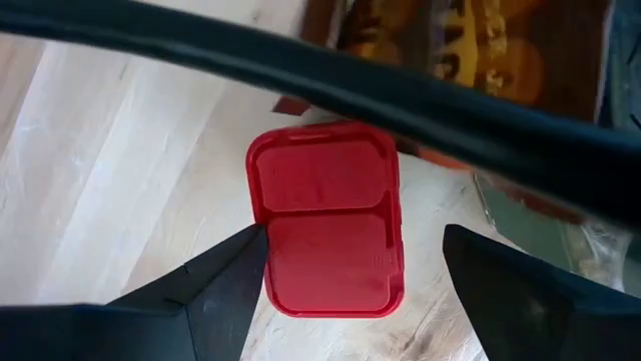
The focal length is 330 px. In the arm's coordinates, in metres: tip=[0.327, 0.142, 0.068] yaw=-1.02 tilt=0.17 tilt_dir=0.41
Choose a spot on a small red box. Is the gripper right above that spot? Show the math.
Small red box: pixel (330, 233)
Spot straight below the gripper: (357, 237)
Error right in the image ≈ -0.010 m
Error up in the image ≈ 0.001 m
Image right, in the arm's axes = (cos(yaw), sin(yaw)) = (cos(-1.02), sin(-1.02)) = (0.523, -0.852)
Image up, in the arm's axes = (-sin(yaw), cos(yaw)) = (0.852, 0.523)
Move = error right × image right + error up × image up = -0.010 × (0.523, -0.852) + 0.001 × (0.852, 0.523) = (-0.004, 0.009) m
Goal = tip + move = (0.327, 0.142) + (-0.004, 0.009) = (0.323, 0.151) m
Distance to move = √((-0.004)² + 0.009²) = 0.010 m
Lined up (within 0.02 m)? 0.010 < 0.02, so yes
